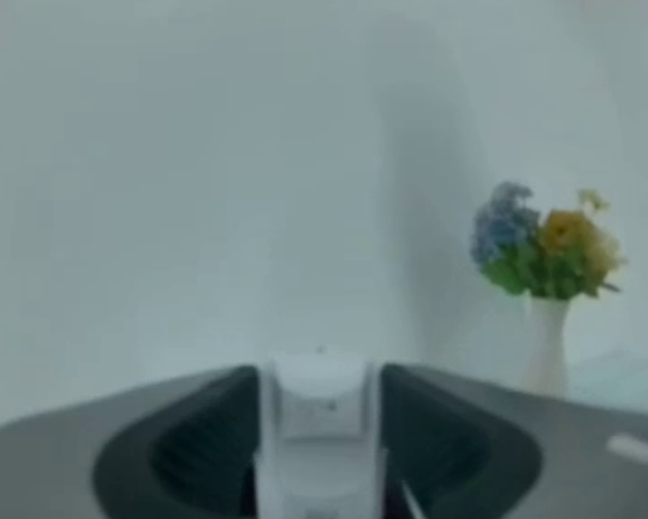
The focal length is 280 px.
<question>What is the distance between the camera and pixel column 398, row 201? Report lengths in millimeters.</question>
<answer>456</answer>
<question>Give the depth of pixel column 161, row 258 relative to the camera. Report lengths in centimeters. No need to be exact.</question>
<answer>41</answer>
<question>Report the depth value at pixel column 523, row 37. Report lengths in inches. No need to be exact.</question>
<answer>19</answer>
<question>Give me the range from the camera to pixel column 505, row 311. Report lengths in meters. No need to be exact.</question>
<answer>0.49</answer>
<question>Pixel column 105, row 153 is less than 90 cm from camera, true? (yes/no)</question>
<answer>Yes</answer>
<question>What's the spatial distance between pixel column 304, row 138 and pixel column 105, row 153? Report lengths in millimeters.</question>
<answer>349</answer>
